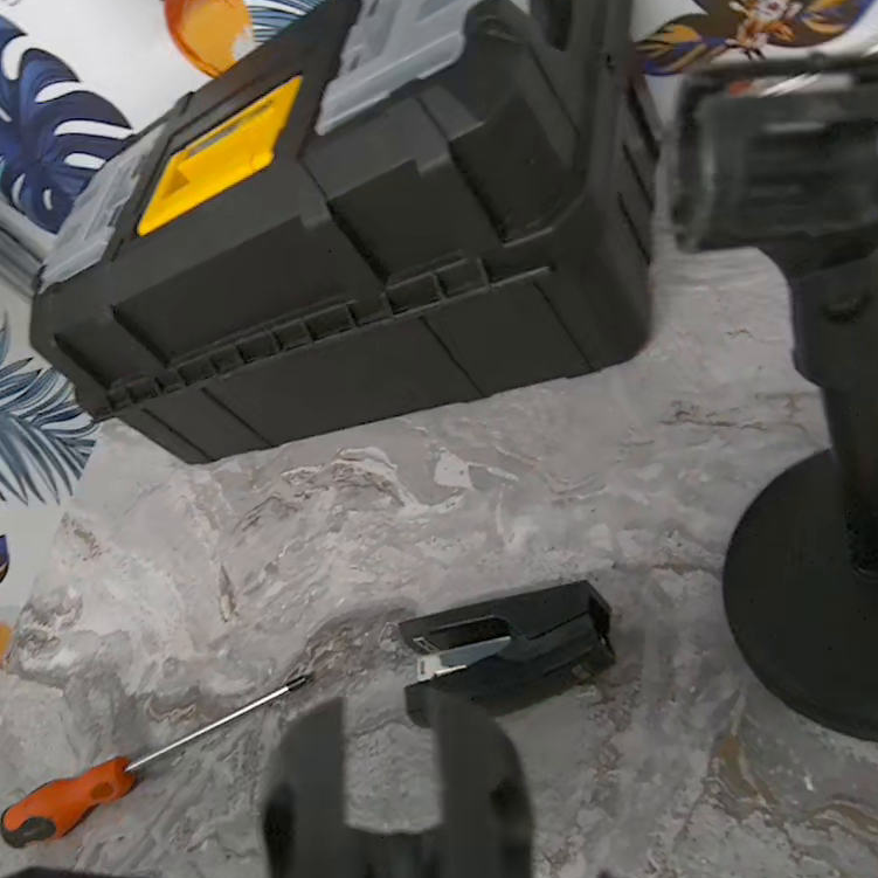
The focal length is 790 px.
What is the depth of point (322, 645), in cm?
48.1
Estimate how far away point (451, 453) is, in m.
0.494
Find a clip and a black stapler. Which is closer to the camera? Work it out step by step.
Clip: at (857, 163), depth ≈ 16.4 cm
Black stapler: at (510, 650), depth ≈ 36.6 cm
Compare the depths: 16.4 < 36.6
Answer: clip
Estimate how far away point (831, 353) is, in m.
0.207
